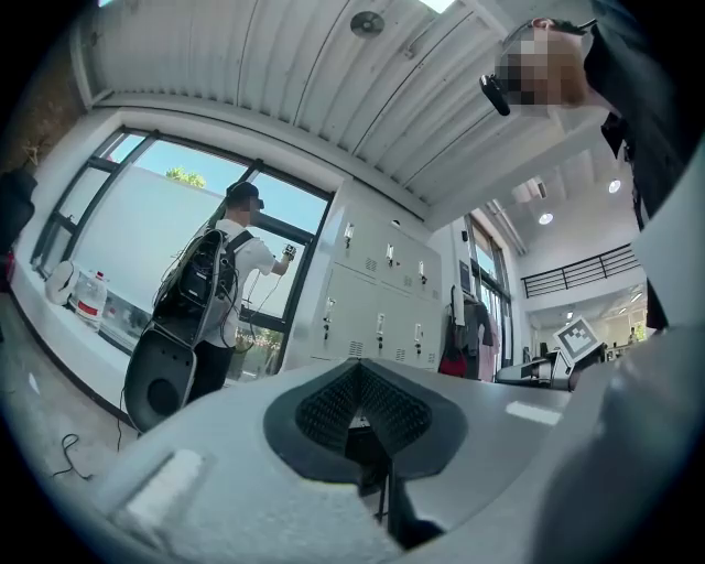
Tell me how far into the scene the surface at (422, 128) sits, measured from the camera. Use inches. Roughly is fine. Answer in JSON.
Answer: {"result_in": 47}
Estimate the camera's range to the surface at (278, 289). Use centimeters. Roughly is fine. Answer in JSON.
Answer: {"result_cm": 135}
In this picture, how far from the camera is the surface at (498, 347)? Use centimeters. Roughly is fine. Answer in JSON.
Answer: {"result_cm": 171}
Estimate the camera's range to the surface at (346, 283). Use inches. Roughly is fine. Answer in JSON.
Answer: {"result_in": 32}
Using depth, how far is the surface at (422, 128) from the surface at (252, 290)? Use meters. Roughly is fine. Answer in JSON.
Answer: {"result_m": 2.12}
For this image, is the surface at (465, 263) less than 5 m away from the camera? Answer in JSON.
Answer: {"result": true}
